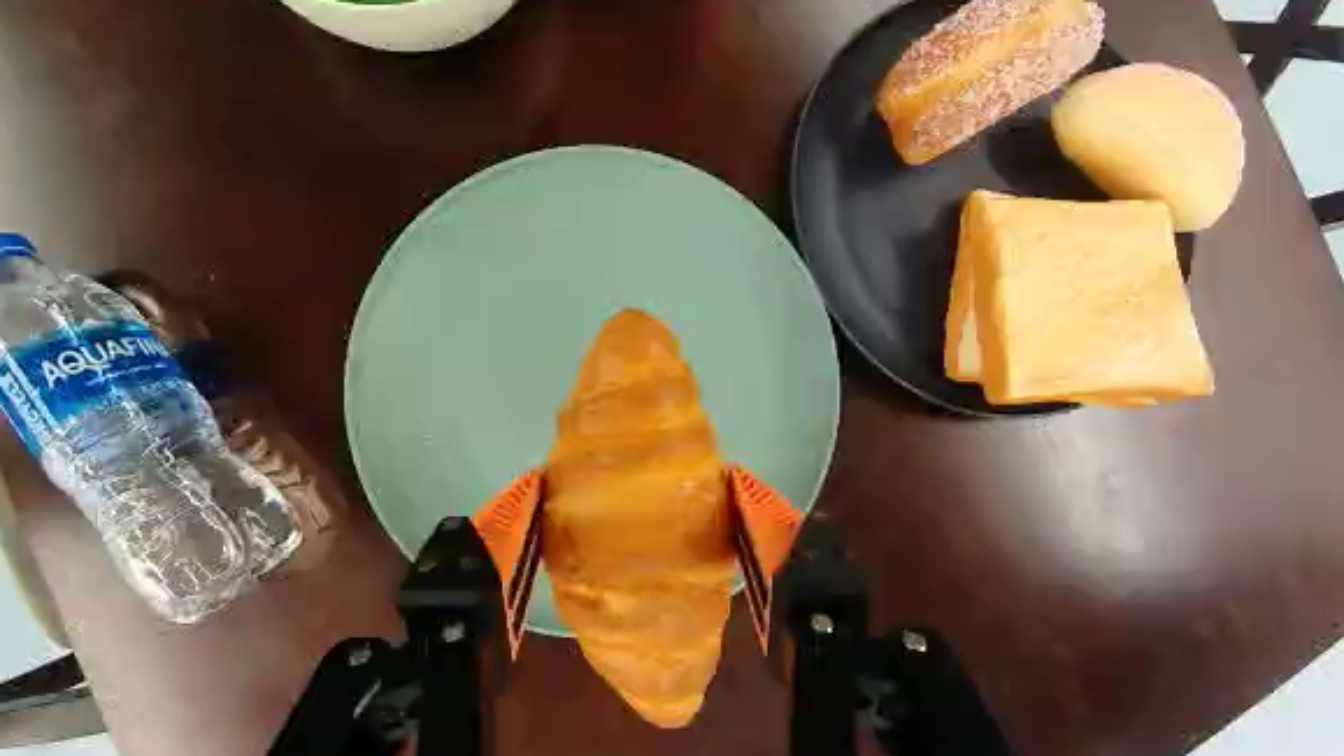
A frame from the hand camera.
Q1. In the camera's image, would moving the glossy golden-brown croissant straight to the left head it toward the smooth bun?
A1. No

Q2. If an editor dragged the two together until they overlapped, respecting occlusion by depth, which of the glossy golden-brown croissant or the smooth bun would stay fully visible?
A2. The glossy golden-brown croissant

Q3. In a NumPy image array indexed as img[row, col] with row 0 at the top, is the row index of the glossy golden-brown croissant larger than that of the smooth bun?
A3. Yes

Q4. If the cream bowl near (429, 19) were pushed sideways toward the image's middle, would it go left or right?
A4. Right

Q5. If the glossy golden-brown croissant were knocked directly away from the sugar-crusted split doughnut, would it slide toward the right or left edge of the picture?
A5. Left

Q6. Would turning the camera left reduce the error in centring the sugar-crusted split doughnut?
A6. No

